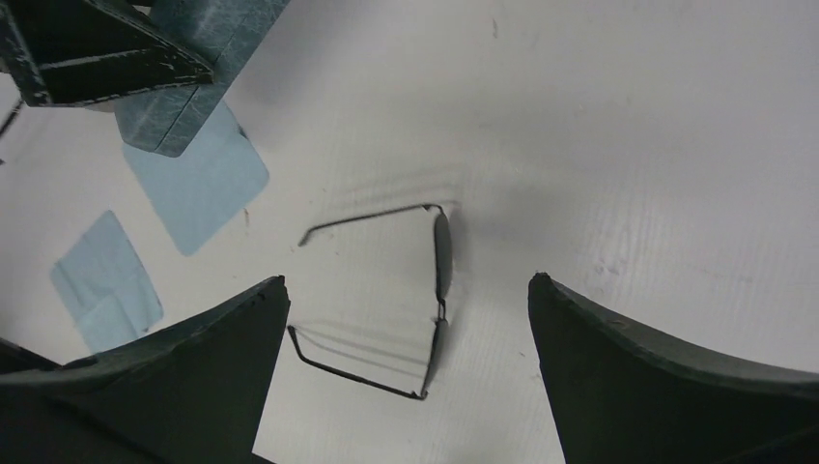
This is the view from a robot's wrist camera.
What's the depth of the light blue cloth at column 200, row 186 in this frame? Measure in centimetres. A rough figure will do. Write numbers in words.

Forty centimetres

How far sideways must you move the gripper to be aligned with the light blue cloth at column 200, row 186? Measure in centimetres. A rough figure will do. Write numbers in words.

Left twenty centimetres

